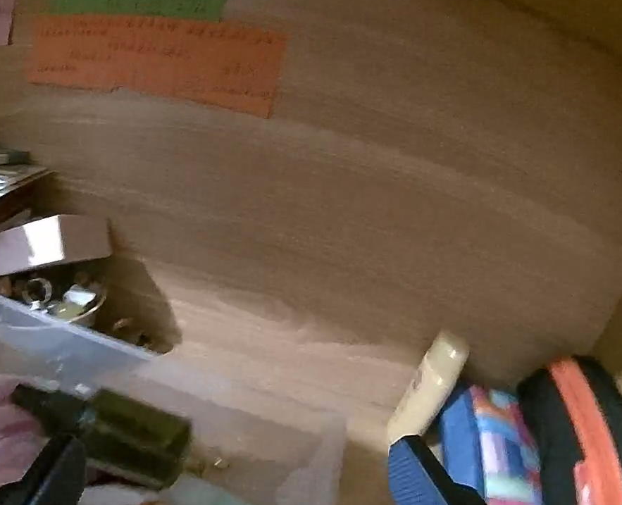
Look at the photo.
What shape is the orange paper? It is roughly a long rectangle.
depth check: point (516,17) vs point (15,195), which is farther point (15,195)
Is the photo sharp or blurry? Somewhat blurry and grainy
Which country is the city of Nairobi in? Nairobi is in Kenya.
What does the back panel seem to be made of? Wood or wood-look board
